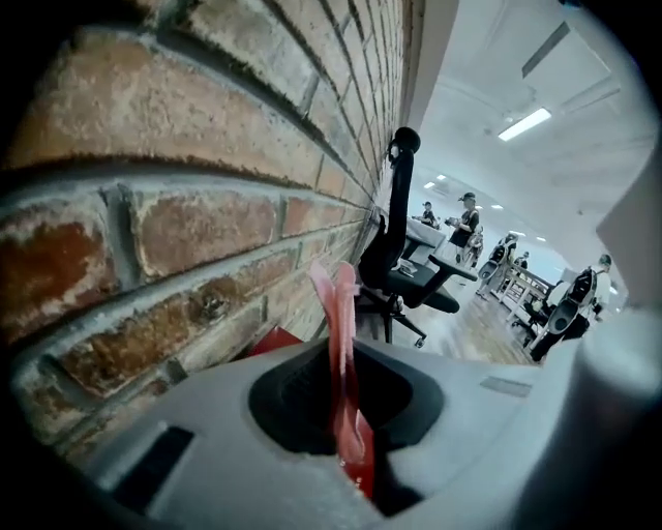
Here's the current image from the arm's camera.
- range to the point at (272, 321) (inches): 9
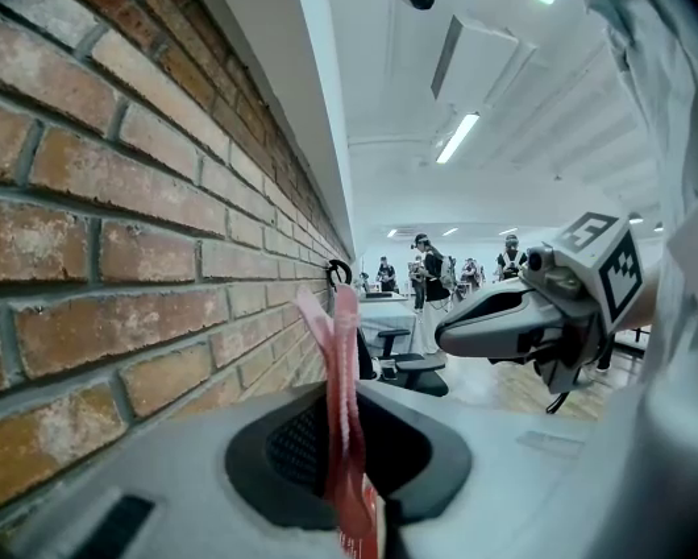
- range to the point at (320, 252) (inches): 39
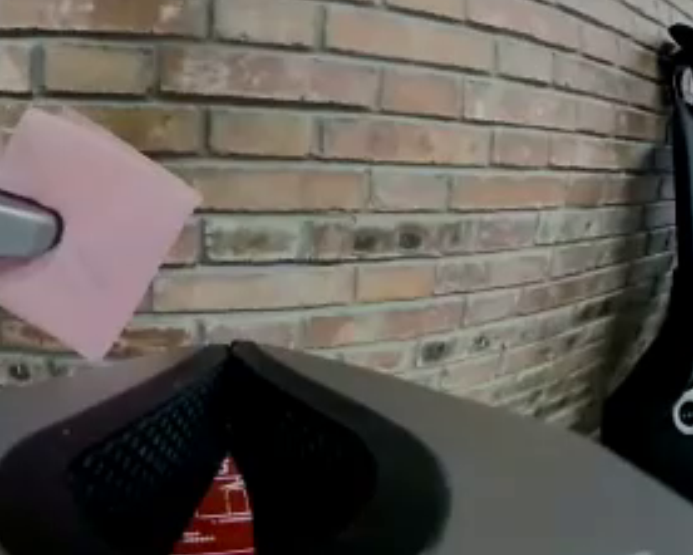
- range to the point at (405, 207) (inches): 19
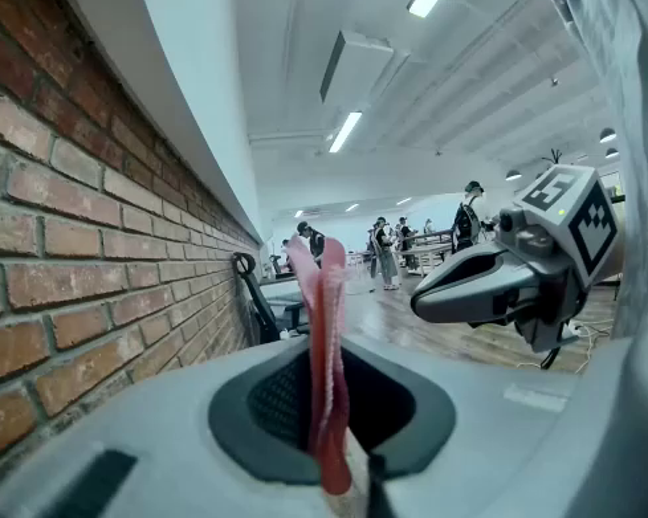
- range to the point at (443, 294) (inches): 6
